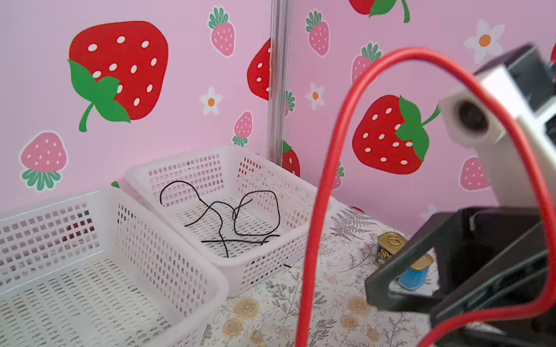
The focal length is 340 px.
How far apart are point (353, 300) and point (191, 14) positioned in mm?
610

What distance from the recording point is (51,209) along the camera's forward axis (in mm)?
553

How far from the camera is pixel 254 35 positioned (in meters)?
0.856

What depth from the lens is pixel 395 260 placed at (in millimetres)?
194

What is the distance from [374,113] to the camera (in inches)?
30.21

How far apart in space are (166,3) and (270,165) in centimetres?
34.7

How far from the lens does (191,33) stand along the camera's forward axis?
0.739 meters

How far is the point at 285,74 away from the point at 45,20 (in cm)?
52.3

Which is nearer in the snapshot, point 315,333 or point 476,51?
point 315,333

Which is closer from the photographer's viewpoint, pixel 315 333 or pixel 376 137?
pixel 315 333

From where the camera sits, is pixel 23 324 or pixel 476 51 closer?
pixel 23 324

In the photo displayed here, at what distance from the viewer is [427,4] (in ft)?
2.087

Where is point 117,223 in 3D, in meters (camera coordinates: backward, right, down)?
(-0.592, -0.270, 0.082)

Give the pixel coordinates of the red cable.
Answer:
(353,96)

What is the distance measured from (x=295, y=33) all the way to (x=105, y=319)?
711 millimetres

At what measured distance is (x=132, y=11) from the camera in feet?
2.124

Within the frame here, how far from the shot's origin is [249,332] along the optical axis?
1.567 feet

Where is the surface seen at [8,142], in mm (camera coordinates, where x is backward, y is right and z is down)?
(-572, -423, -43)
